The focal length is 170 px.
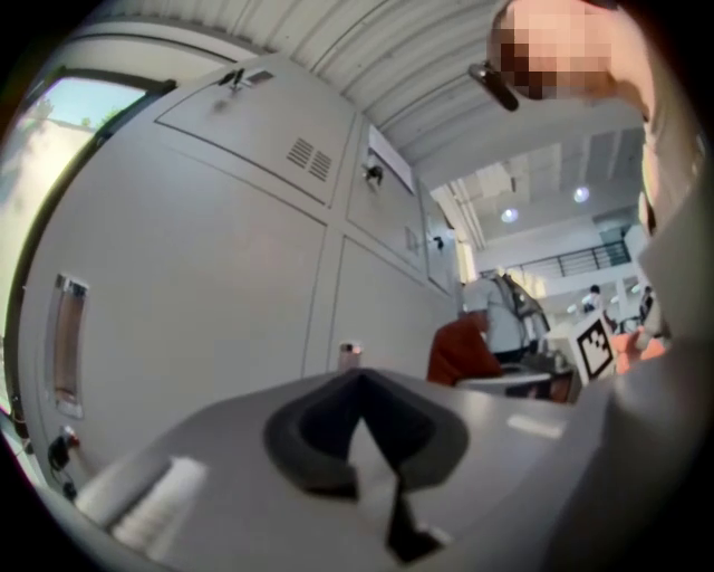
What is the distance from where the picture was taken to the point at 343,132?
289 mm

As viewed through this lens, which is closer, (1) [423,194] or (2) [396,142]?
(1) [423,194]

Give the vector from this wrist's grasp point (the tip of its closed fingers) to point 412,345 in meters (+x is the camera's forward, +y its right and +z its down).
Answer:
(0.214, 0.101, 0.068)

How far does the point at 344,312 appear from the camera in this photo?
215mm

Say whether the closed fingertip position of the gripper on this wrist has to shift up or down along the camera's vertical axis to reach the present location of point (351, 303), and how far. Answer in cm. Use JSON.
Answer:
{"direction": "up", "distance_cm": 3.0}

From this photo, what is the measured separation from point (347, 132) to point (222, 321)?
16.92 inches

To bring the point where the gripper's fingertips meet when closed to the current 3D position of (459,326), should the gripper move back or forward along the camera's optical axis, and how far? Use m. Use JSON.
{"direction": "forward", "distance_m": 0.043}

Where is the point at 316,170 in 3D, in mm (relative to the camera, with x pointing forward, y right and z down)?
(221, -64, -175)

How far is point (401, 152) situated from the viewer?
142.6cm

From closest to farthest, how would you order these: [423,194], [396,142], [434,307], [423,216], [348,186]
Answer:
[348,186]
[434,307]
[423,216]
[423,194]
[396,142]

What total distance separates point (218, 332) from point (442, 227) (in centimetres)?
80.9

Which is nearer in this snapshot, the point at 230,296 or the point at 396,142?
the point at 230,296

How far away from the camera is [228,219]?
5.17 inches

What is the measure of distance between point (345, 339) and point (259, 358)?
105 mm

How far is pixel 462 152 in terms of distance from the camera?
113.4 centimetres

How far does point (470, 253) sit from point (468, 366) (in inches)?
282.54

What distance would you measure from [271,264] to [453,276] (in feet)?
2.305

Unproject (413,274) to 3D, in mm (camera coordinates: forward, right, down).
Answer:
(376, 126, -28)

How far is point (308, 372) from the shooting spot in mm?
165

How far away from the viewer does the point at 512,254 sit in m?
5.173

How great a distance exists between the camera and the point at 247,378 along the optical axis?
4.82 inches

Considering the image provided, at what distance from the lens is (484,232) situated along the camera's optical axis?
5818 millimetres

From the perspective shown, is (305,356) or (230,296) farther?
(305,356)

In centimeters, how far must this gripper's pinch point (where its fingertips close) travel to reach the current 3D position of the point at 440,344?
9.3

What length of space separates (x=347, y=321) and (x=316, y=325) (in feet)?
0.153

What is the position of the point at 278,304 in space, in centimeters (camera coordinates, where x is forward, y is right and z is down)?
(15.7, -8.0, 1.8)

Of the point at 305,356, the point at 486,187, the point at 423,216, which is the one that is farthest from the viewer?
the point at 486,187
